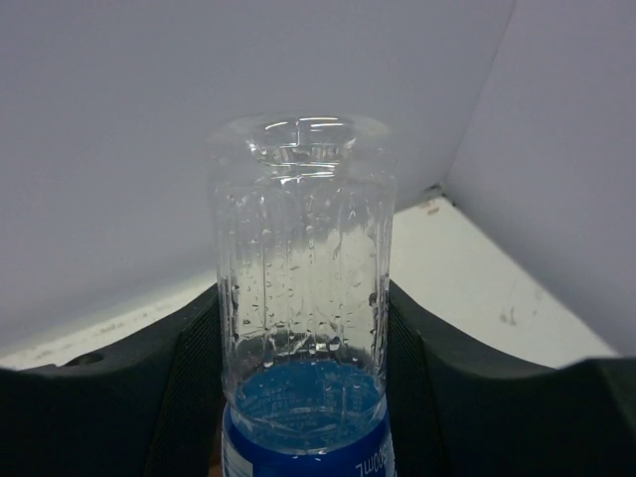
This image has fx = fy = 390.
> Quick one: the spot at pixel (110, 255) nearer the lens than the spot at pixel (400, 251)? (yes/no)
Yes.
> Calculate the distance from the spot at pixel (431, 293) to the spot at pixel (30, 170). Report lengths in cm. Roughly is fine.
55cm.
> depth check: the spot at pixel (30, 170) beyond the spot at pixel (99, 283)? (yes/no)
No.
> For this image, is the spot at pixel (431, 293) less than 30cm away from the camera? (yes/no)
No.
